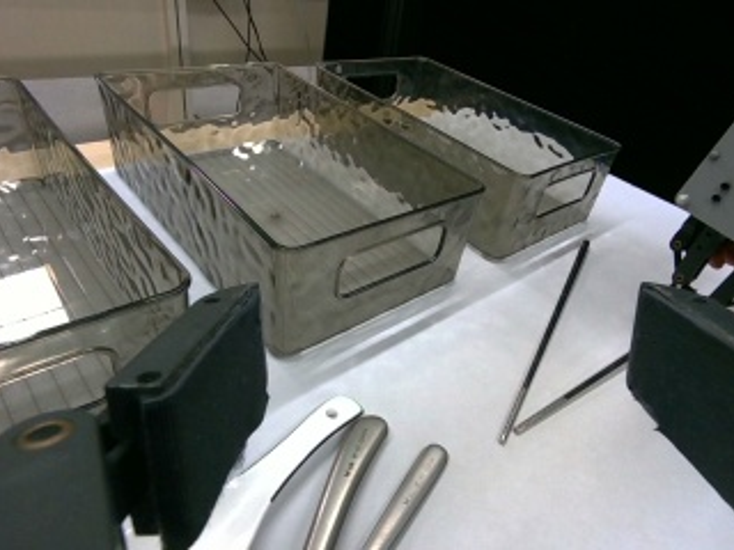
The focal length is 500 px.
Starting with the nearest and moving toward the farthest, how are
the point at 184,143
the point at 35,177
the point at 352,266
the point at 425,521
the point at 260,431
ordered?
1. the point at 425,521
2. the point at 260,431
3. the point at 352,266
4. the point at 35,177
5. the point at 184,143

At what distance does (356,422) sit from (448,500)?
0.06 m

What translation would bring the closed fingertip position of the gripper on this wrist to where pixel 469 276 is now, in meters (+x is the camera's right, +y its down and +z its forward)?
(0.058, -0.007, 0.256)

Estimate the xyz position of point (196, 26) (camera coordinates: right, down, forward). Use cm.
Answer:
(-46.2, -68.0, 139.5)

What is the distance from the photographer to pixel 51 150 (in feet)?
1.08

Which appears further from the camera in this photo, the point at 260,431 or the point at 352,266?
the point at 352,266

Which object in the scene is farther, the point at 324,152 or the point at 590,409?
the point at 324,152

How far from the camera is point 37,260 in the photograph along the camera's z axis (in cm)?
31.9

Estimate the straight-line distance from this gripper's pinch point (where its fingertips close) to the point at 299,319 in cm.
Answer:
16.6

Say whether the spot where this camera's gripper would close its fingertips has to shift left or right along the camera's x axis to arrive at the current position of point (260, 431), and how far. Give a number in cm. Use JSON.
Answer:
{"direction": "left", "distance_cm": 7.0}

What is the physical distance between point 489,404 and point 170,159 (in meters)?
0.24

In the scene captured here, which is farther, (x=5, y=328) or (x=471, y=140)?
(x=471, y=140)

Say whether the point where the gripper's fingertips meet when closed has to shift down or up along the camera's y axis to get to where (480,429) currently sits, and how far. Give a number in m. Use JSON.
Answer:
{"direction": "down", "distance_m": 0.074}

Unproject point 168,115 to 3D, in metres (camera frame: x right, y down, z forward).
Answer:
(-0.165, -0.134, 0.431)

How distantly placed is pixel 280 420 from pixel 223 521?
54mm

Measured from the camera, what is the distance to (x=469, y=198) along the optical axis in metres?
0.30

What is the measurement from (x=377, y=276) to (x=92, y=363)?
0.581 ft

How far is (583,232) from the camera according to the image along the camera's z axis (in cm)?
44.6

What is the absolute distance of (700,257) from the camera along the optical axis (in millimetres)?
301

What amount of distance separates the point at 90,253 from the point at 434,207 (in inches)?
8.67

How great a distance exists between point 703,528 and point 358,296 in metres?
0.21

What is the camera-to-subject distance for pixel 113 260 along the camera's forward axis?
0.29m

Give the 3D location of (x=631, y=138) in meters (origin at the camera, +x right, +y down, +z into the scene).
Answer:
(0.463, -0.238, 0.829)

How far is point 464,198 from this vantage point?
30.3cm

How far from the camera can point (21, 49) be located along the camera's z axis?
1.23 metres

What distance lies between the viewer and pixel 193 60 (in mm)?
1442

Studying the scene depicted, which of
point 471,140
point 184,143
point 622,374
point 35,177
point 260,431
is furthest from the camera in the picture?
point 471,140
